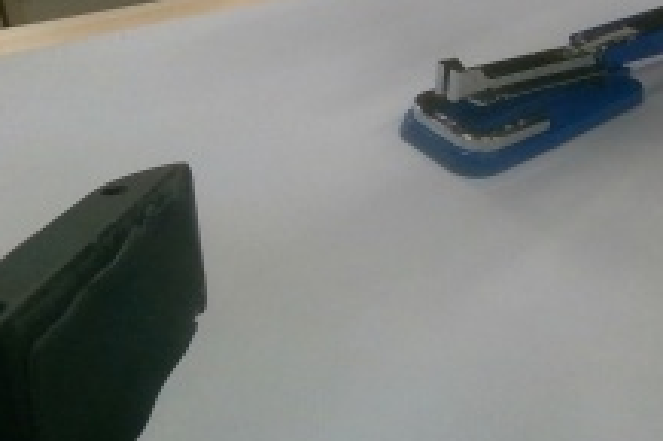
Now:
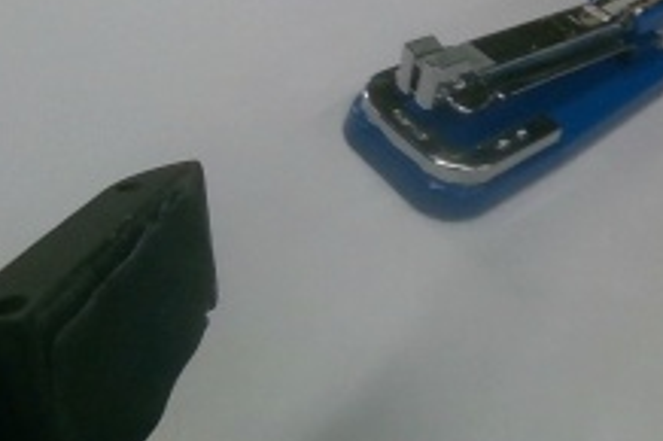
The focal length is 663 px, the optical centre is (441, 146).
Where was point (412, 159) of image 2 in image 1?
[447, 139]
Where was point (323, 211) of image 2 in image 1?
[388, 173]
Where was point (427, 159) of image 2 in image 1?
[457, 136]
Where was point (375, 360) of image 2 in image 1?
[426, 244]
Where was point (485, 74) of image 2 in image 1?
[493, 82]
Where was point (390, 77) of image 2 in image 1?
[430, 94]
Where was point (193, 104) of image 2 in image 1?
[297, 121]
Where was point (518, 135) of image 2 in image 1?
[519, 122]
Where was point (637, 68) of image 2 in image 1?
[609, 89]
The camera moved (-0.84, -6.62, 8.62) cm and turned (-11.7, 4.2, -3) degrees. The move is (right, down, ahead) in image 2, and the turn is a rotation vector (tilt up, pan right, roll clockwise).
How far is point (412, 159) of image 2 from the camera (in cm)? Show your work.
Same point in image 1: (447, 139)
Lens distortion: small
Corrected for the turn = (447, 139) rotated by (11.7, -4.2, 3) degrees = (402, 0)
Shift in y = 0 - 159 = -159 px
Pixels from centre = 0 - 146 = -146 px
Depth = (focal length * move down - pixels from centre * move ahead) / shift = (663 * (-6.62) - (-146) * 8.62) / (-159) = (-4389.06 - (-1258.52)) / (-159) = -3130.54 / (-159) = 19.7 cm
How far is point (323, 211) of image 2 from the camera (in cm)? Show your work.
Same point in image 1: (388, 173)
Lens distortion: small
Corrected for the turn = (388, 173) rotated by (11.7, -4.2, 3) degrees = (340, 32)
Shift in y = 32 - 211 = -179 px
Pixels from centre = 32 - 146 = -114 px
Depth = (focal length * move down - pixels from centre * move ahead) / shift = (663 * (-6.62) - (-114) * 8.62) / (-179) = (-4389.06 - (-982.68)) / (-179) = -3406.38 / (-179) = 19.0 cm
